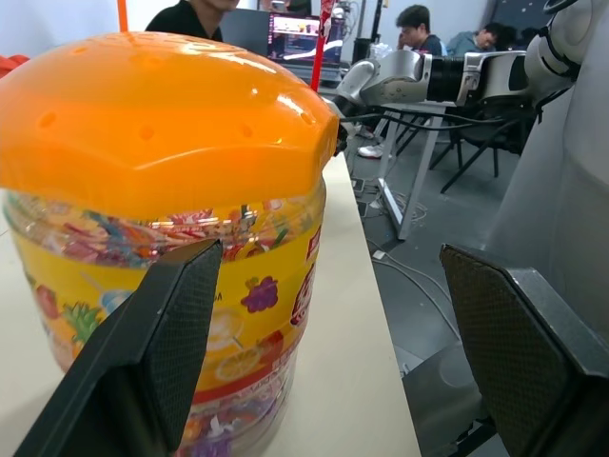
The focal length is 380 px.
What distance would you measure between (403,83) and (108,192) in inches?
16.81

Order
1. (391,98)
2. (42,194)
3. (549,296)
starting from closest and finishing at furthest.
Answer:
1. (549,296)
2. (42,194)
3. (391,98)

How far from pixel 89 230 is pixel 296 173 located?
0.062m

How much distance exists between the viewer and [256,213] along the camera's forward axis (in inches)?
4.67

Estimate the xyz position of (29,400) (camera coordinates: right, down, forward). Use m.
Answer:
(-0.171, 0.106, 0.232)

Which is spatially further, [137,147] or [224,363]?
[224,363]

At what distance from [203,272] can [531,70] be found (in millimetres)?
445

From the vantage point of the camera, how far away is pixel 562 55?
0.357 metres

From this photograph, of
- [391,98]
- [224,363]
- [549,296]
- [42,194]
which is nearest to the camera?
[549,296]

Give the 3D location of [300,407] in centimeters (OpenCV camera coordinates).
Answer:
(-0.2, 12.2, 25.9)

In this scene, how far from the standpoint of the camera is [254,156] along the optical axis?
0.353 ft

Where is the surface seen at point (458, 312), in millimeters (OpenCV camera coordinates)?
(38, 20, 93)

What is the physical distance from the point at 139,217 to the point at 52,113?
0.034 m

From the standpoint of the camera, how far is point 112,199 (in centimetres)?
9.3

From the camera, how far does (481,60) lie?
1.415 ft

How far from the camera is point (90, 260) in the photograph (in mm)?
108

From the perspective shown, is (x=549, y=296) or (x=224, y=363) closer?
(x=549, y=296)

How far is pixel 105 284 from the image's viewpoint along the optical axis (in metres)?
0.112

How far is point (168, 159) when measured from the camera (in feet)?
0.308

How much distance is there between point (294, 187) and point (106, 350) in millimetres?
76

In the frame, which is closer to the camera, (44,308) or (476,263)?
(476,263)

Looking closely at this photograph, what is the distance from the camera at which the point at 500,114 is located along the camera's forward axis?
17.36 inches

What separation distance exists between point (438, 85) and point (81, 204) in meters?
0.447
